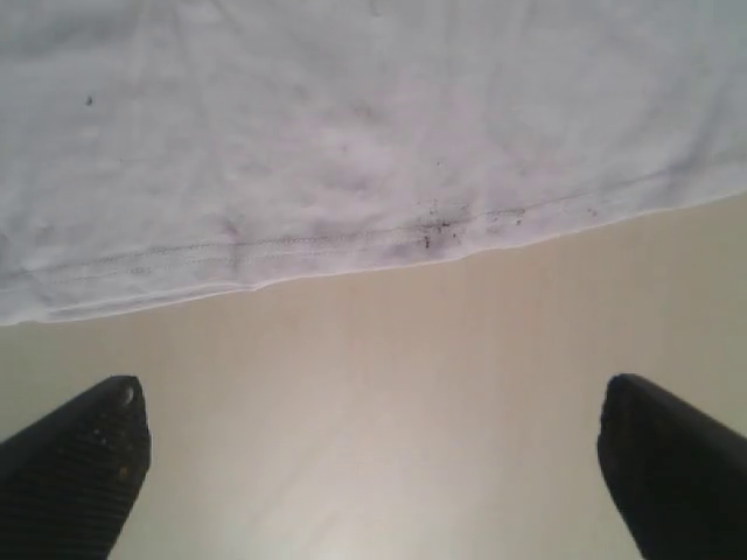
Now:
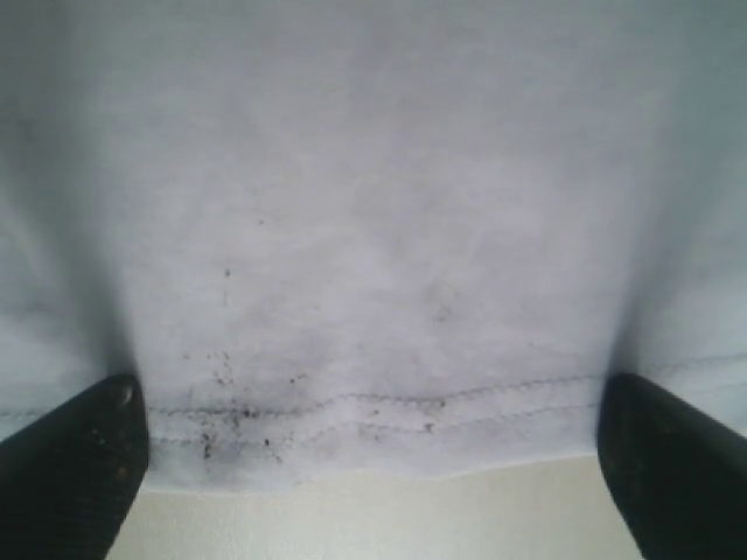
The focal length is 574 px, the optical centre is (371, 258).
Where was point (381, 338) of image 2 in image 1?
[502, 188]
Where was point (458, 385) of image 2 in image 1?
[531, 206]
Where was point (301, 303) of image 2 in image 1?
[472, 176]
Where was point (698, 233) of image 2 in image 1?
[620, 132]
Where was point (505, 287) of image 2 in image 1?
[549, 161]
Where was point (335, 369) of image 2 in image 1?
[484, 203]
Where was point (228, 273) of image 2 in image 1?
[444, 165]
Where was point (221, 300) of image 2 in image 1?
[441, 177]
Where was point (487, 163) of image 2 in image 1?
[542, 112]
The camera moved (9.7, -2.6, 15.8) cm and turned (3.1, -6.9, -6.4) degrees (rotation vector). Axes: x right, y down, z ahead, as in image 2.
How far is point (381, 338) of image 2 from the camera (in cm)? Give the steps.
Same point in image 1: (502, 188)
Lens distortion: small
Corrected for the turn = (502, 188) rotated by (-3.1, 6.9, 6.4) degrees = (582, 237)
Parallax in x = 582 − 381 = 201 px
Pixels from centre = 582 − 371 = 211 px
Depth = (focal length × move right − pixels from centre × move ahead) ÷ parallax = (574 × 9.7 − 211 × 15.8) ÷ 201 = (5567.8 − 3333.8) ÷ 201 = 2234 ÷ 201 = 11.1 cm
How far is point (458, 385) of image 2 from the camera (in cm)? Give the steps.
Same point in image 1: (531, 206)
Lens distortion: small
Corrected for the turn = (531, 206) rotated by (-3.1, 6.9, 6.4) degrees = (611, 258)
Parallax in x = 611 − 458 = 153 px
Pixels from centre = 611 − 371 = 240 px
Depth = (focal length × move right − pixels from centre × move ahead) ÷ parallax = (574 × 9.7 − 240 × 15.8) ÷ 153 = (5567.8 − 3792) ÷ 153 = 1775.8 ÷ 153 = 11.6 cm
